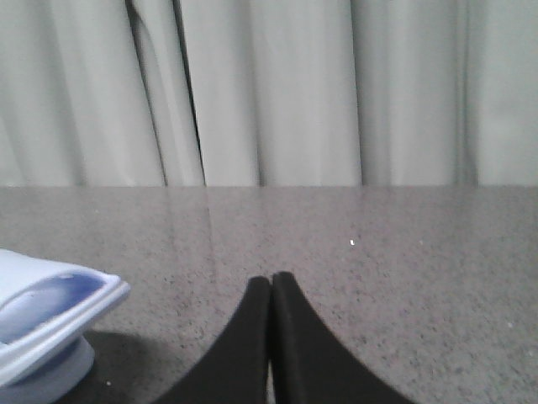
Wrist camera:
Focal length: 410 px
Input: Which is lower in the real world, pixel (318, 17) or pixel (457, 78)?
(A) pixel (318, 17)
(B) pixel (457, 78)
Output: B
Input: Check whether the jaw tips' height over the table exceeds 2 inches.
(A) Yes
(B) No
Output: A
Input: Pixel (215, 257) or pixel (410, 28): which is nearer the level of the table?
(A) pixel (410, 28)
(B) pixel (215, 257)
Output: B
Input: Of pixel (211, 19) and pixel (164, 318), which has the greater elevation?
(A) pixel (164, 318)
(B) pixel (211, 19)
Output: B
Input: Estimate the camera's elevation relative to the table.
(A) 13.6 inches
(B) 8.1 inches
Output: B
